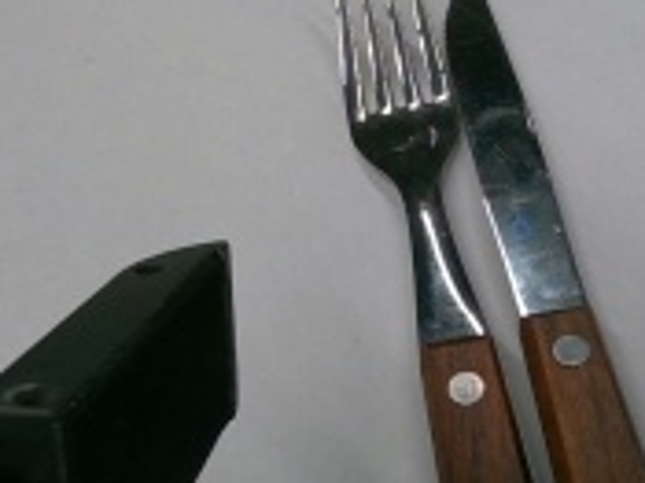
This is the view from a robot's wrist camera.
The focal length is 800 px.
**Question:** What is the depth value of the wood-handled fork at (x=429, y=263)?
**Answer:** Its depth is about 5.9 inches.

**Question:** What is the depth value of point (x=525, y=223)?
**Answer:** Its depth is about 5.9 inches.

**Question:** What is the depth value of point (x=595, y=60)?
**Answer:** Its depth is about 7.1 inches.

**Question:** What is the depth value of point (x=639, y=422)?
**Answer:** Its depth is about 5.0 inches.

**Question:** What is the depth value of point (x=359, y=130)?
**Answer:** Its depth is about 7.0 inches.

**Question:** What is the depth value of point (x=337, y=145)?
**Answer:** Its depth is about 7.0 inches.

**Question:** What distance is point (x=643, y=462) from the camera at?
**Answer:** Point (x=643, y=462) sits about 4.5 inches away.

